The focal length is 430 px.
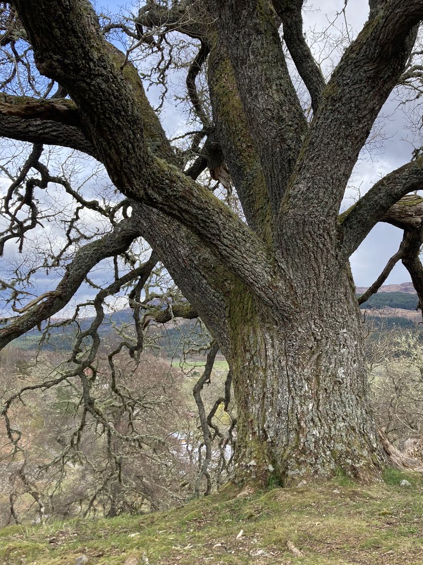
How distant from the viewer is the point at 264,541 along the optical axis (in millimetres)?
2352

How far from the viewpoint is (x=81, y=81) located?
7.78ft

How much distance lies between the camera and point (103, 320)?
657 centimetres

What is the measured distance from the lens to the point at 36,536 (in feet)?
9.94

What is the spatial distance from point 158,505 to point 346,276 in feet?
31.9

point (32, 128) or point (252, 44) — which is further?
point (252, 44)

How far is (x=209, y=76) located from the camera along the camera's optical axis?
515 centimetres

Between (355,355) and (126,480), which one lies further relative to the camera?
(126,480)

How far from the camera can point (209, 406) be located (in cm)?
2384

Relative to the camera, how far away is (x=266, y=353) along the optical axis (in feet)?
12.3

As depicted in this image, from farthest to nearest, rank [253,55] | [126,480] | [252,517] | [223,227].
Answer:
[126,480]
[253,55]
[223,227]
[252,517]

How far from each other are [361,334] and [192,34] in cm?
408

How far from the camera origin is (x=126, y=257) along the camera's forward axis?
22.6 ft

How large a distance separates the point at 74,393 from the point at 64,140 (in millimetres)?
11526

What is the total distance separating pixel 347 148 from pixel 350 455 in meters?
2.49

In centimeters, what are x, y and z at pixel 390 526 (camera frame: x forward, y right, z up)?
(235, 96, -130)

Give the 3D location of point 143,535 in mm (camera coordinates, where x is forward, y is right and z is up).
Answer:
(2723, -410, -1527)

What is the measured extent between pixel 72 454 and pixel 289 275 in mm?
5685

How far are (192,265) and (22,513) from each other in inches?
442

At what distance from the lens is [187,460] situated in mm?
16828

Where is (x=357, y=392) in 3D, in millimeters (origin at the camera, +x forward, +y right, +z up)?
(3617, 1222, -915)

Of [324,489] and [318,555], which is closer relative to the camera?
[318,555]

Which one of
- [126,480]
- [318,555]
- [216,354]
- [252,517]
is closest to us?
[318,555]
